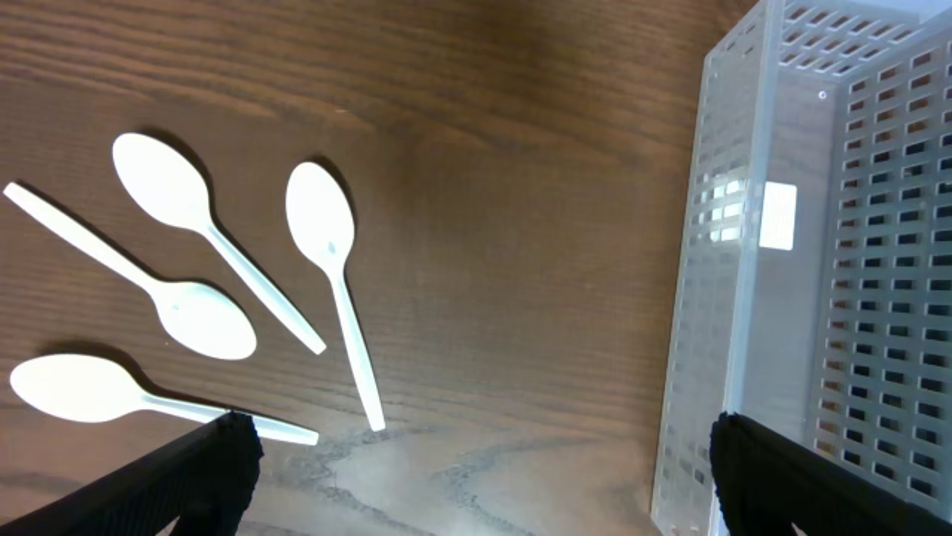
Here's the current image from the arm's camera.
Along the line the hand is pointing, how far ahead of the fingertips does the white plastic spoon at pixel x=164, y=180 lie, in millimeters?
~209 millimeters
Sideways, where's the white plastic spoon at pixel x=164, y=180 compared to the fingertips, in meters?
0.188 meters to the left
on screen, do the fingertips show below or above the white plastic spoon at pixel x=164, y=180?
below
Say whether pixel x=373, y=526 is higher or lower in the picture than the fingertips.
lower
